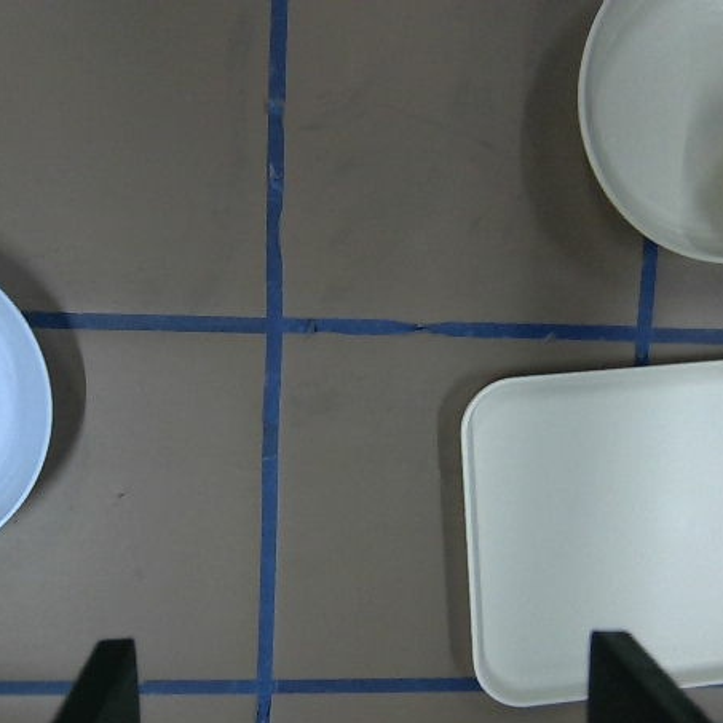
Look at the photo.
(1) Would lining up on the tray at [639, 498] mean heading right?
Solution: Yes
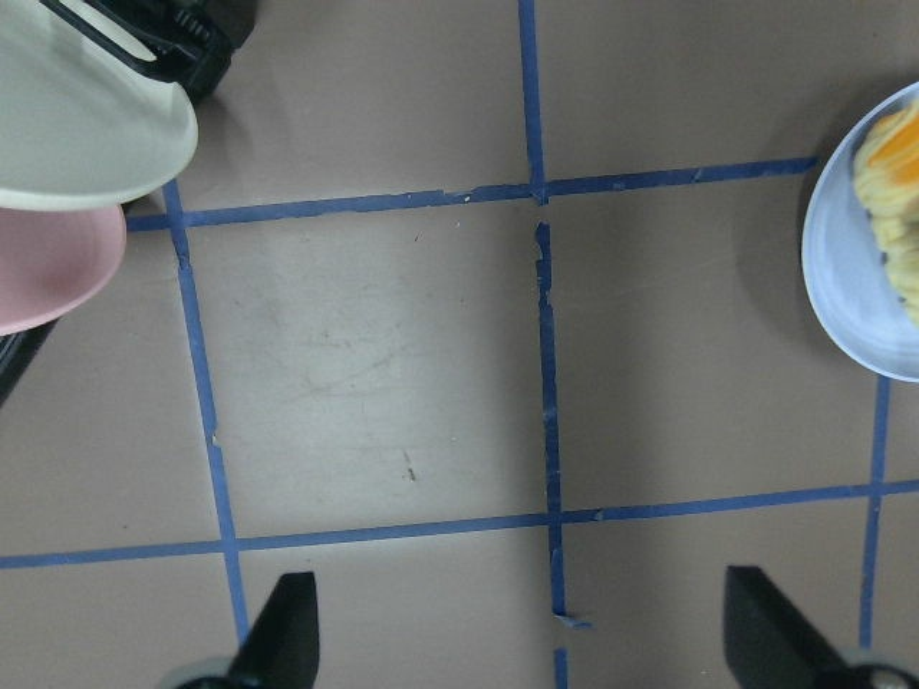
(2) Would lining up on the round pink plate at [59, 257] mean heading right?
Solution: No
